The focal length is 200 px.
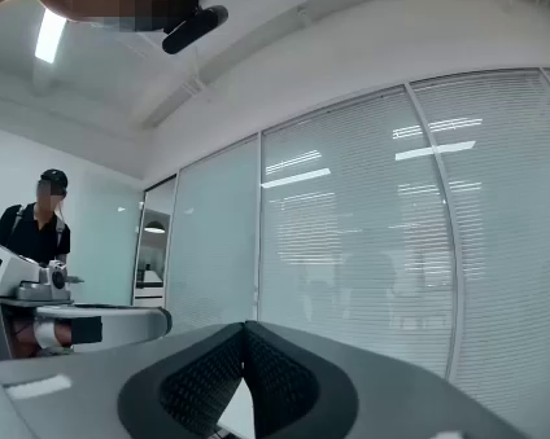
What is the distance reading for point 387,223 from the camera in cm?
122.6

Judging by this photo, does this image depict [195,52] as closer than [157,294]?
Yes

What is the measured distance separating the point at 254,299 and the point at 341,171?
49.32 inches

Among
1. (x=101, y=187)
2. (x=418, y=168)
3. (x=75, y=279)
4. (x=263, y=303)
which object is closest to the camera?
(x=418, y=168)

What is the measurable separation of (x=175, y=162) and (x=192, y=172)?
0.563m

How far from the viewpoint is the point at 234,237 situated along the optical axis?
6.010ft

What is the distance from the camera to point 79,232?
2205mm

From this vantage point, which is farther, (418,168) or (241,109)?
(241,109)

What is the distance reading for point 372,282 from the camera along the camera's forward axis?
1.198m

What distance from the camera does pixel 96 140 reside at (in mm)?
2523

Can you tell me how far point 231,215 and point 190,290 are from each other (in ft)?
3.244

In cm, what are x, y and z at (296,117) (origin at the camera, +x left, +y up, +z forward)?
(-21.1, 94.6, 172.1)

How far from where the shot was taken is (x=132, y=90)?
8.119 ft

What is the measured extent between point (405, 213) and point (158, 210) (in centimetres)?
316.8

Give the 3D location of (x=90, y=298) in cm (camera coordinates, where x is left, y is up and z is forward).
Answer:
(291.7, -124.9, 217.1)

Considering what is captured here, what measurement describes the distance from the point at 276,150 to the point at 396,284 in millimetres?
1442

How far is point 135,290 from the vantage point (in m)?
2.763

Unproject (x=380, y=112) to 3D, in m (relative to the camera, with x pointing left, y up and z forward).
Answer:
(-0.833, 0.835, 1.363)

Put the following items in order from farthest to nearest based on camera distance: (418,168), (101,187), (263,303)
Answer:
1. (101,187)
2. (263,303)
3. (418,168)

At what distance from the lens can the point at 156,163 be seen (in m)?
3.035

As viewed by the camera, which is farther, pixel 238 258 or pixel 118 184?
pixel 118 184

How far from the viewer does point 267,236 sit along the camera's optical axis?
65.38 inches

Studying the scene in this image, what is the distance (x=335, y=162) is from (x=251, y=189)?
0.803m
